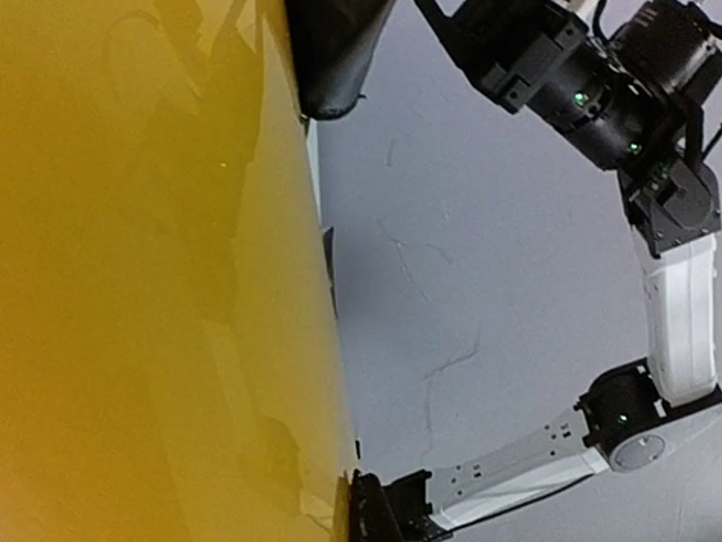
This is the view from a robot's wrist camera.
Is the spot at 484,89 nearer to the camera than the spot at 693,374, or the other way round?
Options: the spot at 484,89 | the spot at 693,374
the spot at 484,89

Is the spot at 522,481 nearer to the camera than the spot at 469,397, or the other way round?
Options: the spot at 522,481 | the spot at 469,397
the spot at 522,481

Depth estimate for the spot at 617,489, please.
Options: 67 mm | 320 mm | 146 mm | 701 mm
701 mm

